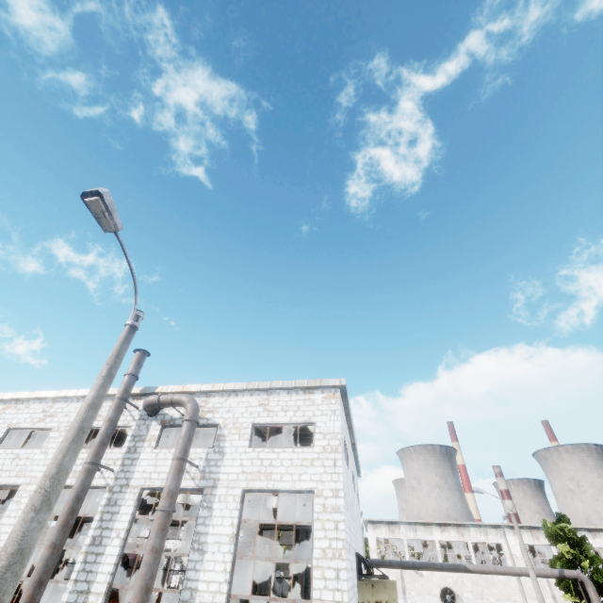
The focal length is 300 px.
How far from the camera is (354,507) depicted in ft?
58.9

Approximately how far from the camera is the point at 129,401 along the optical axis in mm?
14703

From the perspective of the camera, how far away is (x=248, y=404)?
14250mm

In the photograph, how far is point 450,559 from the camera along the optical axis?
189ft

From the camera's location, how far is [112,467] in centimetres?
1347

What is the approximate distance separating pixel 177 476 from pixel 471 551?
46396 millimetres

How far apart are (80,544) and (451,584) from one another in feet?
184

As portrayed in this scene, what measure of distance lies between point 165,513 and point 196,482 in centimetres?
171

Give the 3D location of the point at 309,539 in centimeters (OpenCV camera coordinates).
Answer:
(67, 1981, 2511)

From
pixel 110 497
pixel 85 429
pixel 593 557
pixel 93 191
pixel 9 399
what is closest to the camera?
pixel 85 429

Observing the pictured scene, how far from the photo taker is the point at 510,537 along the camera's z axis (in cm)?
3941

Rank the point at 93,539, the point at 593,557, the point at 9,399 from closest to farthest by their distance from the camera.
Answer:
the point at 93,539 < the point at 9,399 < the point at 593,557

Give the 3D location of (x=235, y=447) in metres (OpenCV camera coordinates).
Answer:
(-2.88, 6.31, 13.07)

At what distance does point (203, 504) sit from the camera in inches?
466

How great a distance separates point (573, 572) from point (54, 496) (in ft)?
118

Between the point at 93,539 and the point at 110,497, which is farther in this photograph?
the point at 110,497

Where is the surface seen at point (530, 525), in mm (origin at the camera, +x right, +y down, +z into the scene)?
(30057, 29316, 39500)

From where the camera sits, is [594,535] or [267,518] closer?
[267,518]

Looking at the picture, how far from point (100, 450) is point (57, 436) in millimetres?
4090

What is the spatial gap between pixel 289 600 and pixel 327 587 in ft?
4.28

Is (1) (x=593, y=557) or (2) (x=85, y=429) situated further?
(1) (x=593, y=557)

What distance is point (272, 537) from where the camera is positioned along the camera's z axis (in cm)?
4712

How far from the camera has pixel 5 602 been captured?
3852mm
